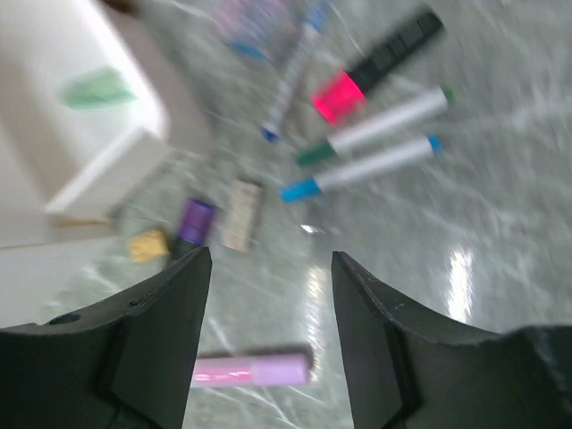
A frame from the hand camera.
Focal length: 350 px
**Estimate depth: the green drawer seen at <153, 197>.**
Green drawer not found

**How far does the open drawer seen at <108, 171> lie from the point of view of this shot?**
0.252 m

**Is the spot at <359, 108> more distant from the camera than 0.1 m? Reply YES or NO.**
YES

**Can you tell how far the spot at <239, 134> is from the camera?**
0.294 m

